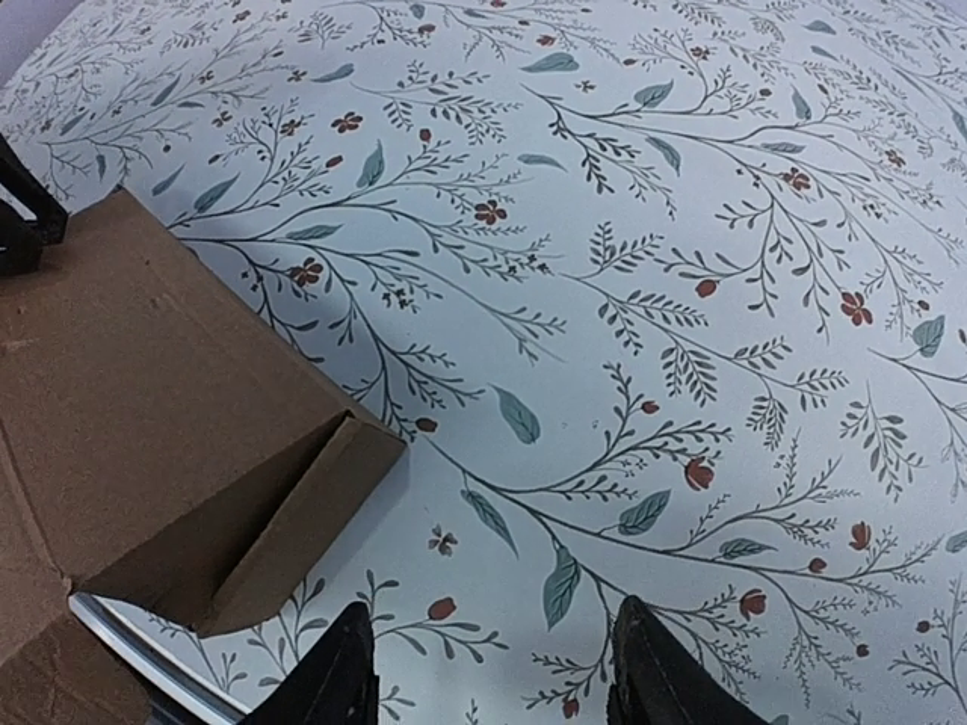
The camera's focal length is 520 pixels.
Imagine wiping the image blank with a sideways stroke beginning at the right border. Does the white floral-printed table cover at pixel (629, 252) vanish ahead of the centre point?
A: no B: yes
Answer:
B
If the camera turned away from the white floral-printed table cover at pixel (629, 252) by mistake, from which edge of the view would the white floral-printed table cover at pixel (629, 252) leave, right or left?
A: right B: left
Answer:
A
